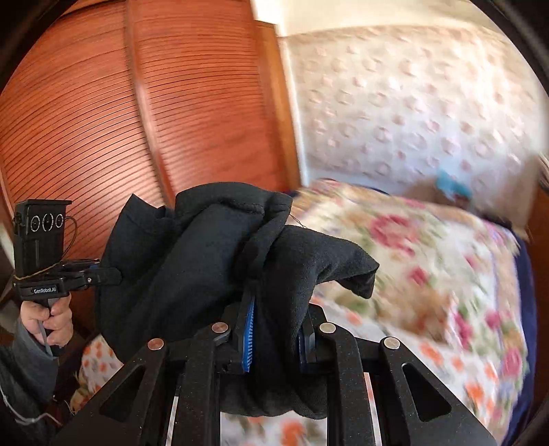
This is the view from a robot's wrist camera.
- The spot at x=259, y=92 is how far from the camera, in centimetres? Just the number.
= 106.1
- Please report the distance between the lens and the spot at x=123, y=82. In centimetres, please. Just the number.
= 53.5
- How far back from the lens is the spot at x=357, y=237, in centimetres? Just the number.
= 92.9
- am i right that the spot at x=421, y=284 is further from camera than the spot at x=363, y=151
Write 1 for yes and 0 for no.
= 0
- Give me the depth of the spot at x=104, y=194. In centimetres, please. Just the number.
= 65.7
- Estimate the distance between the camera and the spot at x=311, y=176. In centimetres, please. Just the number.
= 215.3
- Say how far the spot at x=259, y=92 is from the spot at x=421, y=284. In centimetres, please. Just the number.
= 129.1
